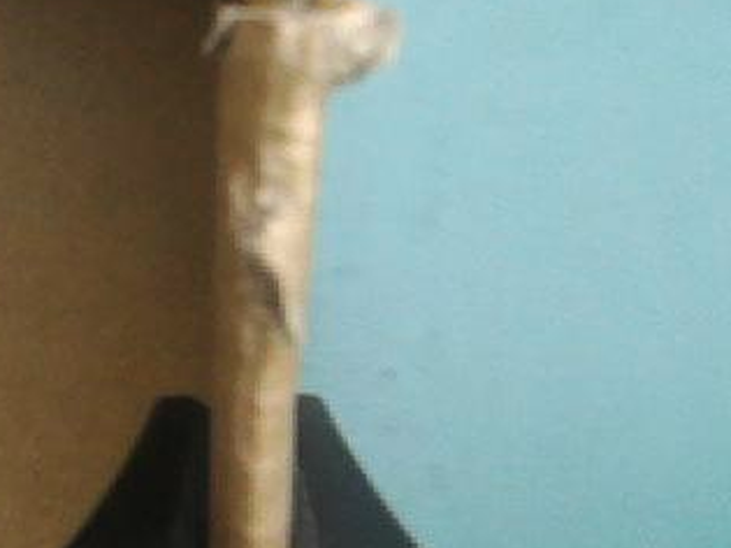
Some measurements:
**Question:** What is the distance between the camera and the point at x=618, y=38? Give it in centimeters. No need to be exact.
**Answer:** The camera is 30 cm from the point at x=618, y=38.

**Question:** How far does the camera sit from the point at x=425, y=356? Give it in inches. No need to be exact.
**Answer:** The point at x=425, y=356 sits about 11 in away.

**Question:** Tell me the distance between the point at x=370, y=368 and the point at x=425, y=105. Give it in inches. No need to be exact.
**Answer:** 3 in

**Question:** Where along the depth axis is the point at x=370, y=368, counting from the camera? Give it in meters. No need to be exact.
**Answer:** That's 0.29 m.

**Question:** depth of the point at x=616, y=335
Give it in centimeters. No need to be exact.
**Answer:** Maybe 31 cm.

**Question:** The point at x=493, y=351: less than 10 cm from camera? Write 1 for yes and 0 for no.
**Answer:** 0

